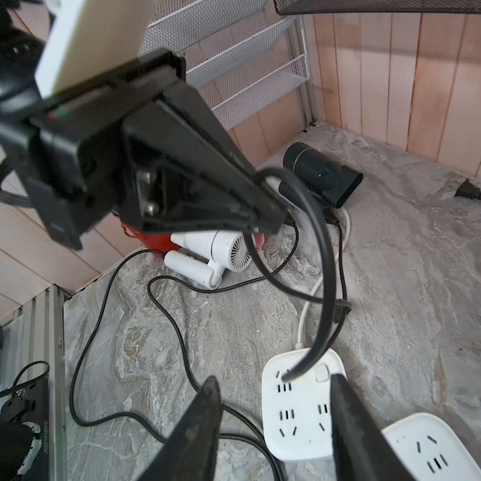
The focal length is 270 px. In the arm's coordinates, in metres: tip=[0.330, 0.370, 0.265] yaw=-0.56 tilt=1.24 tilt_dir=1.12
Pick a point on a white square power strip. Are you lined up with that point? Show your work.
White square power strip: at (296, 401)
Going straight down, the gripper lands at: (347, 469)
Offset right in the image ≈ -0.042 m
Offset up in the image ≈ 0.053 m
Image right, in the arm's axes = (cos(yaw), sin(yaw)) = (cos(-0.56), sin(-0.56)) = (0.847, -0.531)
Image up, in the arm's axes = (-sin(yaw), cos(yaw)) = (0.531, 0.847)
Move = offset right × image right + offset up × image up = -0.042 × (0.847, -0.531) + 0.053 × (0.531, 0.847) = (-0.007, 0.067) m
Target = tip + move = (0.330, 0.370) + (-0.007, 0.067) = (0.323, 0.437) m
Length of the move = √((-0.007)² + 0.067²) = 0.067 m
Lined up (within 0.02 m)? 0.067 ≥ 0.02, so no
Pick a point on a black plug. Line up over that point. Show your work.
Black plug: at (467, 191)
Going straight down, the gripper lands at: (347, 469)
Offset right in the image ≈ 0.237 m
Offset up in the image ≈ 0.309 m
Image right, in the arm's axes = (cos(yaw), sin(yaw)) = (cos(-0.56), sin(-0.56)) = (0.847, -0.531)
Image up, in the arm's axes = (-sin(yaw), cos(yaw)) = (0.531, 0.847)
Move = offset right × image right + offset up × image up = 0.237 × (0.847, -0.531) + 0.309 × (0.531, 0.847) = (0.365, 0.136) m
Target = tip + move = (0.330, 0.370) + (0.365, 0.136) = (0.695, 0.506) m
Length of the move = √(0.365² + 0.136²) = 0.390 m
Lined up to begin with (within 0.02 m)? 0.390 ≥ 0.02, so no
